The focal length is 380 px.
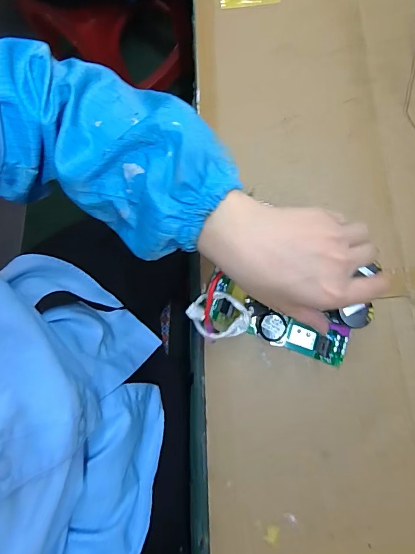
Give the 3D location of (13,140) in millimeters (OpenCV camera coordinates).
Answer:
(-141, -104, 269)

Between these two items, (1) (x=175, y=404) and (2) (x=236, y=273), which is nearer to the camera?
(2) (x=236, y=273)

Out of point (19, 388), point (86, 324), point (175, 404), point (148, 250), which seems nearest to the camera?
point (148, 250)

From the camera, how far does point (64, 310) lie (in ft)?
1.47

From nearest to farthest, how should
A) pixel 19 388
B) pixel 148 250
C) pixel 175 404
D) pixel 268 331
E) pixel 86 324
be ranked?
pixel 148 250 < pixel 19 388 < pixel 268 331 < pixel 86 324 < pixel 175 404

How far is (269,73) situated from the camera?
37.7 centimetres

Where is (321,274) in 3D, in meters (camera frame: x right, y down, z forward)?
(0.078, -0.007, 0.256)

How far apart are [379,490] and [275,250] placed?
0.796 ft

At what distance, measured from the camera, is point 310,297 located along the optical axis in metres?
0.26

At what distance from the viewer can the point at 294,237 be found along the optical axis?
0.25 metres

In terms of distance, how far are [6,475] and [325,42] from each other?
468mm

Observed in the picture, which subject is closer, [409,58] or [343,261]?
[343,261]

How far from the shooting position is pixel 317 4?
0.37 meters

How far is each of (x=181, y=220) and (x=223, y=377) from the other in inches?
7.15

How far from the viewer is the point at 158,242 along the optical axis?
0.833 ft

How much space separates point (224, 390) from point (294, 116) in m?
0.28

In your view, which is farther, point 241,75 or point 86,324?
point 86,324

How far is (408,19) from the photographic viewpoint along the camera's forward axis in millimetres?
376

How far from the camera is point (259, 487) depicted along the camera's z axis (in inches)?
14.55

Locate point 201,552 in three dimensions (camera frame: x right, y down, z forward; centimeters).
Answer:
(-0.1, 21.0, 38.1)

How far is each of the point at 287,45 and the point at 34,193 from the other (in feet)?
1.02

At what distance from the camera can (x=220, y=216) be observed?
0.25 meters

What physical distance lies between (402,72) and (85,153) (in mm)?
364
